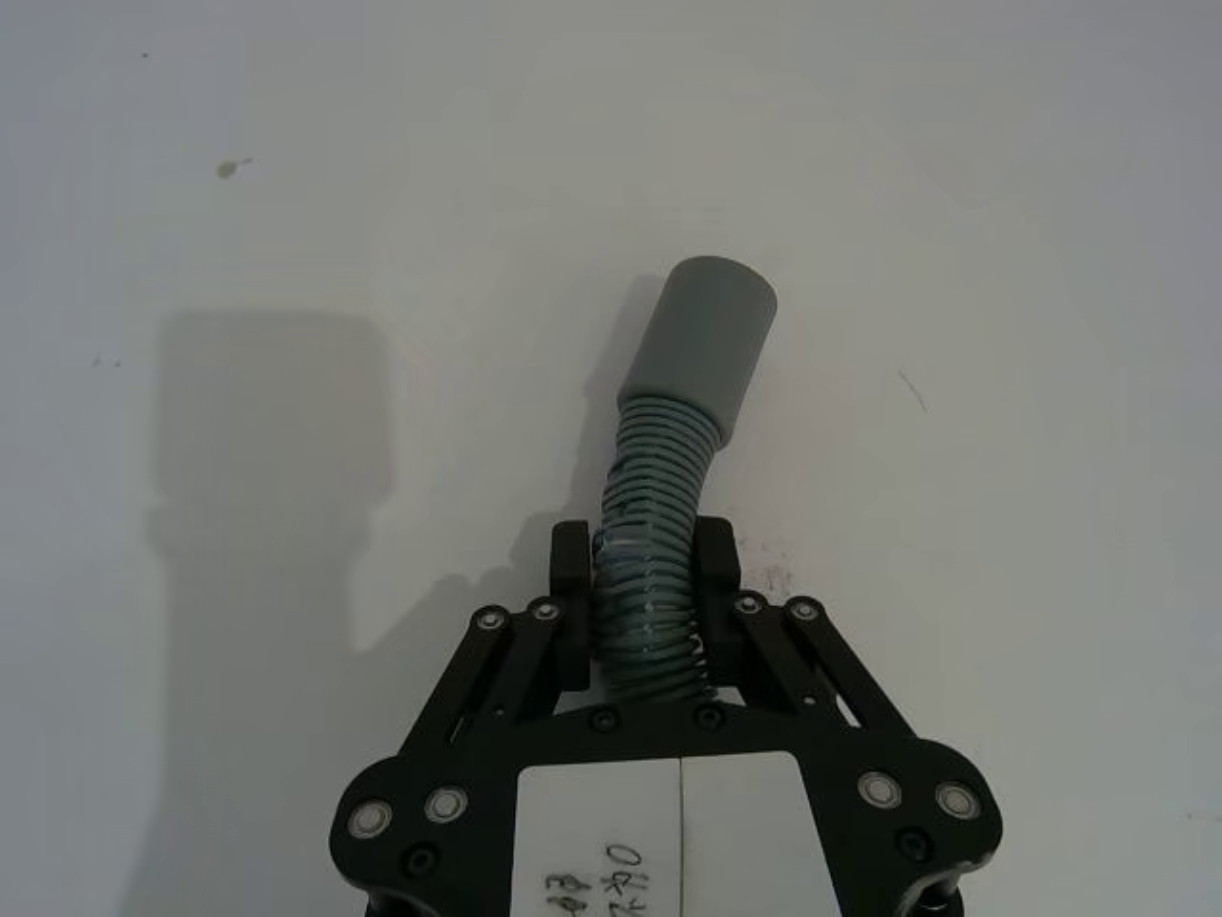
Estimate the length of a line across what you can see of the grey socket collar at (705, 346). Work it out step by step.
Actual size ≈ 2.6 cm
Endpoints: (650, 323), (756, 367)
Size in pixels = √((756 - 650)² + (367 - 323)²) = 115 px
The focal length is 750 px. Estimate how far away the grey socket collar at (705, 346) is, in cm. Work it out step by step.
Distance from the camera = focal length × actual size / size in pixels = 750 × 2.6 / 115 = 17.0 cm
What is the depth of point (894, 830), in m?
0.10
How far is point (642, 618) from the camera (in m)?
0.15
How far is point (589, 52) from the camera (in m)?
0.21
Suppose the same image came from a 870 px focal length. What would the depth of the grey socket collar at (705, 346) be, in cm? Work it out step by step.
Distance from the camera = focal length × actual size / size in pixels = 870 × 2.6 / 115 = 19.7 cm
